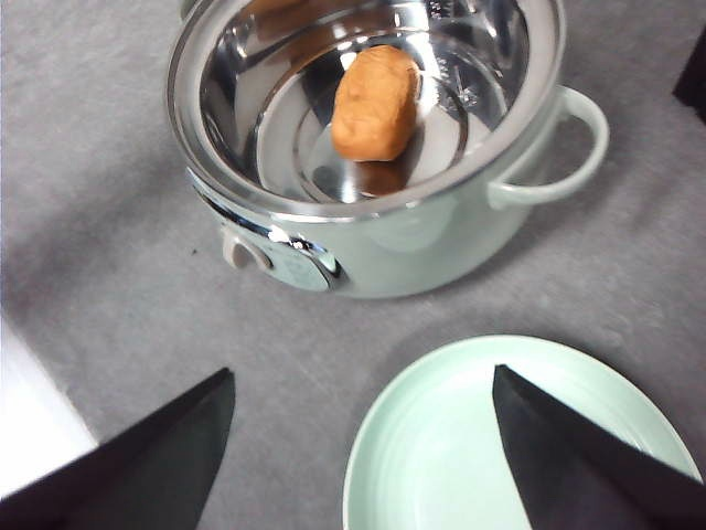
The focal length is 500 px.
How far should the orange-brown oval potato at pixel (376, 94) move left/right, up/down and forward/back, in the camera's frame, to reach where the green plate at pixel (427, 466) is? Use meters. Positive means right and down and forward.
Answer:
[0.032, 0.238, -0.003]
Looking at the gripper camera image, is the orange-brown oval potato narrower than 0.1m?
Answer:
Yes
